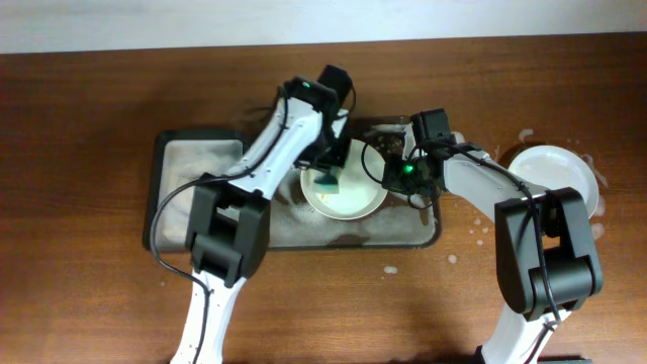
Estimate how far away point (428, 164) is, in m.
0.711
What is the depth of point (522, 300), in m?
0.498
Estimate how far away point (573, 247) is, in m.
0.496
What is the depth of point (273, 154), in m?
0.591
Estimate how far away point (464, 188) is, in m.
0.651
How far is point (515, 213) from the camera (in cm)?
49.6
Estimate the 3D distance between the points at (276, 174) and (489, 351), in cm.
40.4
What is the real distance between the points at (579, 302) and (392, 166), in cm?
41.5
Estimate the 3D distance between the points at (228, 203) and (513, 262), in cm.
34.4
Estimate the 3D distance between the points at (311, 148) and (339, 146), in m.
0.066
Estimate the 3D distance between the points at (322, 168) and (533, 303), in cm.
44.8
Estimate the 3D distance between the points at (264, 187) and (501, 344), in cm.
38.8
